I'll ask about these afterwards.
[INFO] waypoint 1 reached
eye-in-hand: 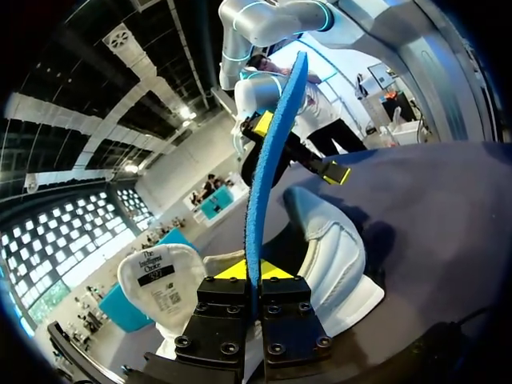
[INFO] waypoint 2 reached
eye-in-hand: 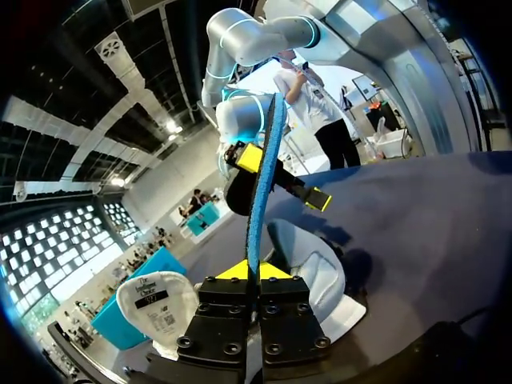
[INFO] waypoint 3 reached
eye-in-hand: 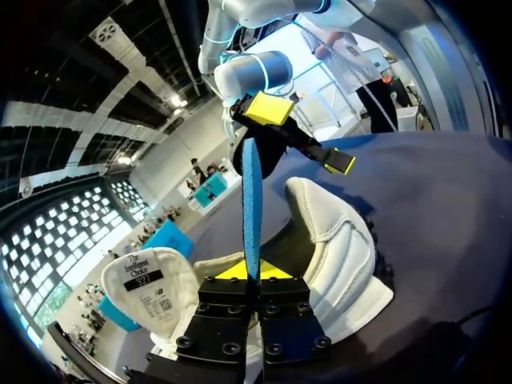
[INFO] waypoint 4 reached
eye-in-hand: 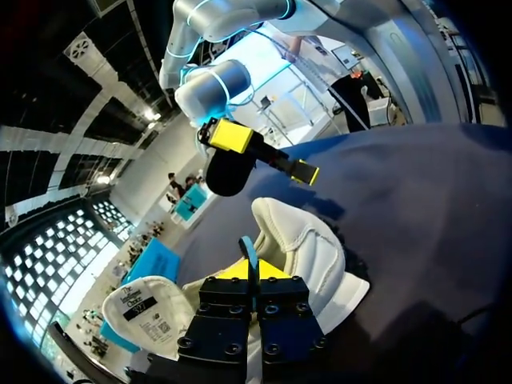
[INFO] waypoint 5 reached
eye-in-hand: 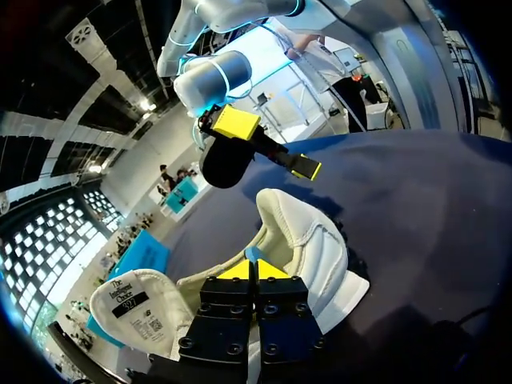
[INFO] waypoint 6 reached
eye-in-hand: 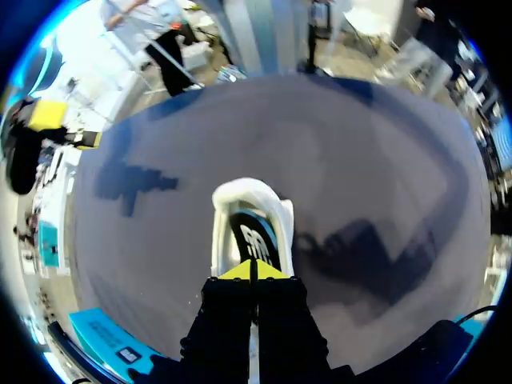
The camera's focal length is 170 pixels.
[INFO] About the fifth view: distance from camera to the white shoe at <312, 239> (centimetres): 10.0
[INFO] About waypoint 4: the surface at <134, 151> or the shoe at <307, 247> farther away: surface at <134, 151>
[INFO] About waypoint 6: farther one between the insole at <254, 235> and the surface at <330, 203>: surface at <330, 203>
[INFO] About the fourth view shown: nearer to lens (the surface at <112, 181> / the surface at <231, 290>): surface at <231, 290>
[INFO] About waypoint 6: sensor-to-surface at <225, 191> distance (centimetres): 13.8
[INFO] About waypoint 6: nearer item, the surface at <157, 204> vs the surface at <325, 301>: surface at <325, 301>
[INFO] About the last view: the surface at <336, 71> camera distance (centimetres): 117.8
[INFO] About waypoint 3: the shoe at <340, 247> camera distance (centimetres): 8.5
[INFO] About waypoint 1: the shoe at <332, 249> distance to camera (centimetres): 10.0
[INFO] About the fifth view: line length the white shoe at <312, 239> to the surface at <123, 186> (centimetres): 771.3
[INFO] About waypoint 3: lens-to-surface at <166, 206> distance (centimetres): 644.8
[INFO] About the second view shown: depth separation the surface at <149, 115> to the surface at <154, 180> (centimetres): 166.9
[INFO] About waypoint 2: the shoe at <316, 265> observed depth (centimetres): 11.5
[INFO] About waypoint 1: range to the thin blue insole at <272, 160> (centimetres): 9.2
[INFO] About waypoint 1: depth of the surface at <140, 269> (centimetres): 10.4
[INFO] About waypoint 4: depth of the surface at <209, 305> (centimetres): 6.8
